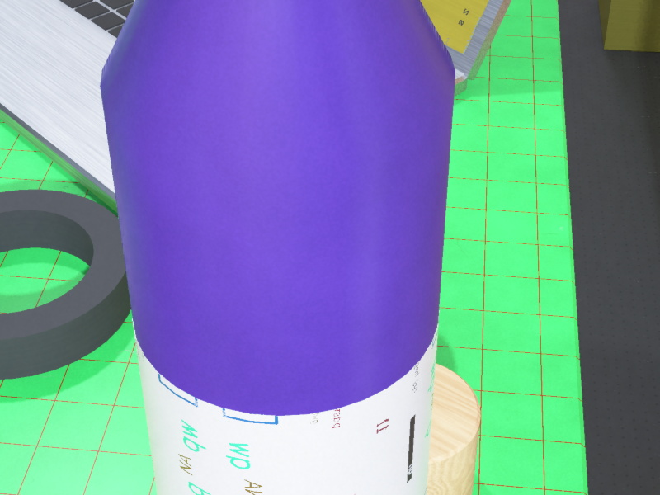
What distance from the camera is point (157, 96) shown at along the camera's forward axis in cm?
27.9

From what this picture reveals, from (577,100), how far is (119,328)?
5.684ft

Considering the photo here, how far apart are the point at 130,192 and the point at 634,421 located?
1.392 meters

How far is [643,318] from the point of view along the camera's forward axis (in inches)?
68.94

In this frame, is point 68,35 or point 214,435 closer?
point 214,435

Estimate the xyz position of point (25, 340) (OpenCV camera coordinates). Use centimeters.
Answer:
(-13.3, 4.0, 53.9)

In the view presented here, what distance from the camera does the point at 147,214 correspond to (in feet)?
0.975

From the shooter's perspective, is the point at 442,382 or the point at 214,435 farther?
the point at 442,382

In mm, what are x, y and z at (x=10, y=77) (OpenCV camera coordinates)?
(-188, -100, 728)

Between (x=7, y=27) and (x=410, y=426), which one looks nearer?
(x=410, y=426)

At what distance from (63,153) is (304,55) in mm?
421

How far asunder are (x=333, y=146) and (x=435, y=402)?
0.223 m

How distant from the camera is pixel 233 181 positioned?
10.87 inches

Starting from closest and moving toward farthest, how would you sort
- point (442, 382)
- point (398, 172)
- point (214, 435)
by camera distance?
1. point (398, 172)
2. point (214, 435)
3. point (442, 382)

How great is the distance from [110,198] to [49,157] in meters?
0.061

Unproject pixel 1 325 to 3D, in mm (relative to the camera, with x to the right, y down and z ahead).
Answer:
(-144, 34, 543)

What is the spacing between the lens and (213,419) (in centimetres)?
32.9

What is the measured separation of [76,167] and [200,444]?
34.9 cm

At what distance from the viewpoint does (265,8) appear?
267 mm

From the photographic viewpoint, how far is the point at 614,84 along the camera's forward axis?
7.337 ft

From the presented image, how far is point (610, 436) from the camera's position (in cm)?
157.8

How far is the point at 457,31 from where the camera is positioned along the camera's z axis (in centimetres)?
73.4

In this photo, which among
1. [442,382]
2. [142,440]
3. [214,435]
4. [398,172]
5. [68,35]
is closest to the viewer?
[398,172]
